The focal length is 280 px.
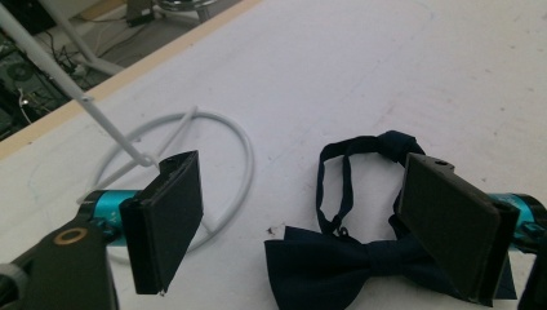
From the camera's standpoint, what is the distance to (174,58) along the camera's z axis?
0.330 meters

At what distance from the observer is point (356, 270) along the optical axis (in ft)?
0.471

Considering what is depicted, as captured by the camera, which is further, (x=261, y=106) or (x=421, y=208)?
(x=261, y=106)

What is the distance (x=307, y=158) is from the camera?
214 millimetres

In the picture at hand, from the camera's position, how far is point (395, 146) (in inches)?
7.43

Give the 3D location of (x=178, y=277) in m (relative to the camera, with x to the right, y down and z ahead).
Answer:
(-0.060, 0.077, 0.177)

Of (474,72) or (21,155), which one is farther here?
(21,155)

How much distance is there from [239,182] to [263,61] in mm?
149

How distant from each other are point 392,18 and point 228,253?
0.294m

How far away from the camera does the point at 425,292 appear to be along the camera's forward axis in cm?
14.9

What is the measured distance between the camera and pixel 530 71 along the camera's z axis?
0.229m

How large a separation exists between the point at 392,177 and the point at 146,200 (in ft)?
0.554

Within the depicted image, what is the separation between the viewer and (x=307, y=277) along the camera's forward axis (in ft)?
0.487

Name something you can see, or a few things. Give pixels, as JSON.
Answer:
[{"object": "dark bow tie", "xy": [336, 265]}, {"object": "white wire stand", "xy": [187, 129]}]

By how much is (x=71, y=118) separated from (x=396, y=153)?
0.318 meters

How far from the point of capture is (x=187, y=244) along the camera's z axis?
0.287 ft

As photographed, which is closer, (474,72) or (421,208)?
(421,208)

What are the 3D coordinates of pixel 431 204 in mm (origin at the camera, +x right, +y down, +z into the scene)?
(48, 15, 85)
